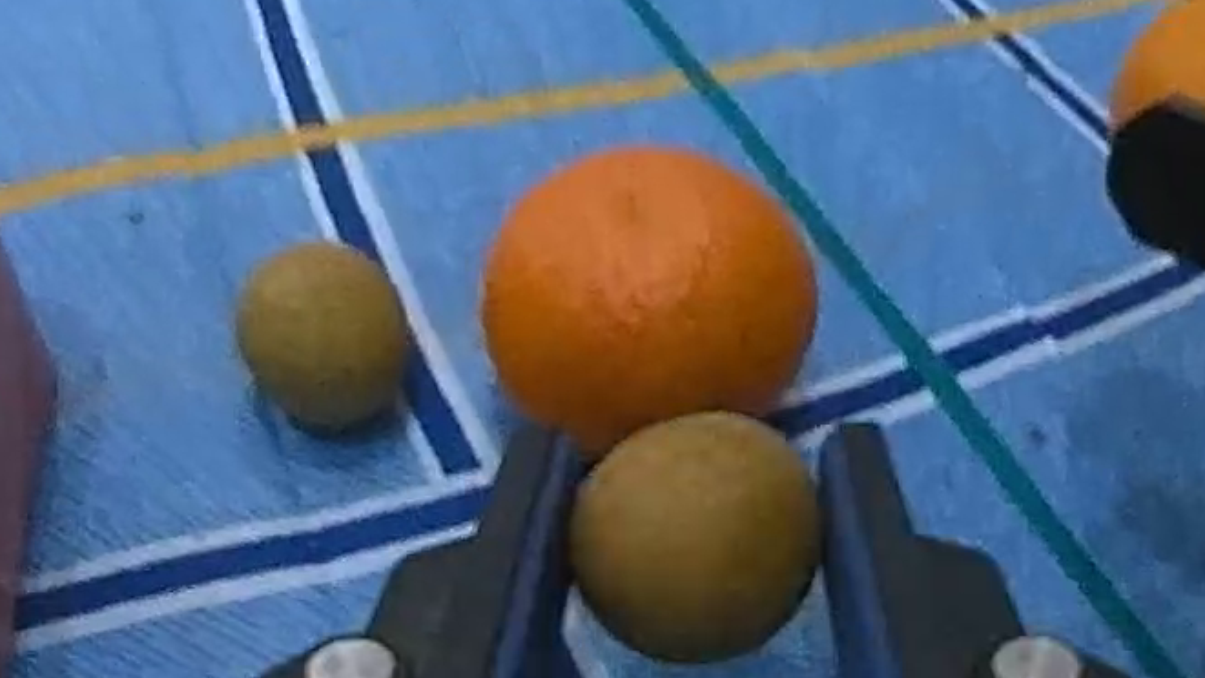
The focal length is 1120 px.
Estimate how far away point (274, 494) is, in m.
0.14
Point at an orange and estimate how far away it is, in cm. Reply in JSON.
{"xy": [651, 283], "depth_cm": 14.5}
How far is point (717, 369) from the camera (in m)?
0.15
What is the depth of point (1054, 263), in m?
0.20
